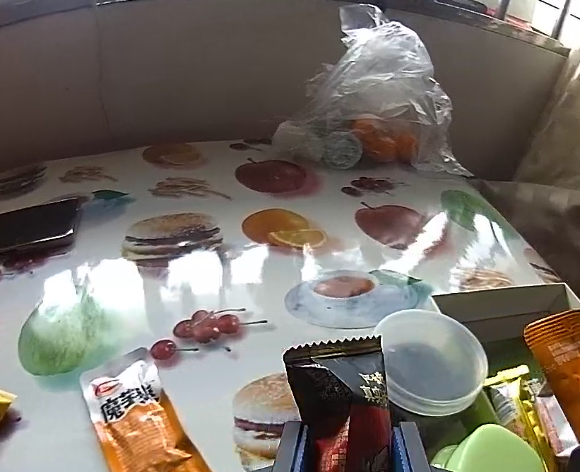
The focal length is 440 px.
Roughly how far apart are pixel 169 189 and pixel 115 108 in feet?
0.613

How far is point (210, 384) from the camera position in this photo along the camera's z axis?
10.47 inches

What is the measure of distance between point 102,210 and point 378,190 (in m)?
0.305

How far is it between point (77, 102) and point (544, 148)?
29.35 inches

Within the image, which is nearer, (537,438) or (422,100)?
(537,438)

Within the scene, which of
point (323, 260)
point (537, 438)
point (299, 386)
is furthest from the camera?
point (323, 260)

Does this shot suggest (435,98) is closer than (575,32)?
Yes

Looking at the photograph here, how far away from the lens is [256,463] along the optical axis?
221 mm

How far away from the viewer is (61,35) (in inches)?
18.67

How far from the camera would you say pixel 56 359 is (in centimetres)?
27.0

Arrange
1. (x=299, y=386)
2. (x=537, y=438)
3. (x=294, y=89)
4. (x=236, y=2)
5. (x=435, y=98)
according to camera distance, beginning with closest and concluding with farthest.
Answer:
(x=299, y=386) < (x=537, y=438) < (x=435, y=98) < (x=236, y=2) < (x=294, y=89)

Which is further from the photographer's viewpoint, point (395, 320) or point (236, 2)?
point (236, 2)

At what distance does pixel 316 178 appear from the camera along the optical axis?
505mm

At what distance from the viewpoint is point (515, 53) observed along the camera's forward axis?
63.2cm

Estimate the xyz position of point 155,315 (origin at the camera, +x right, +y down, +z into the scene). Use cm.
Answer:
(-10.1, 5.6, 31.1)

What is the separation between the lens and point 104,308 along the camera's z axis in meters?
0.313

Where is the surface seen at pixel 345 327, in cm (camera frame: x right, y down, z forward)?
(4.1, 6.7, 31.5)

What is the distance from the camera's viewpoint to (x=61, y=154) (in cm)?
54.6

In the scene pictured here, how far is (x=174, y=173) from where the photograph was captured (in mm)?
492

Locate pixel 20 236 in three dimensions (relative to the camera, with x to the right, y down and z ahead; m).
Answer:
(-0.266, -0.014, 0.371)

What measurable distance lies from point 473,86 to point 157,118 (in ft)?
1.615

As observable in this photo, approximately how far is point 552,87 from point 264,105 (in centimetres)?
52.8

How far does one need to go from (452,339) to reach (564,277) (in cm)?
49.7
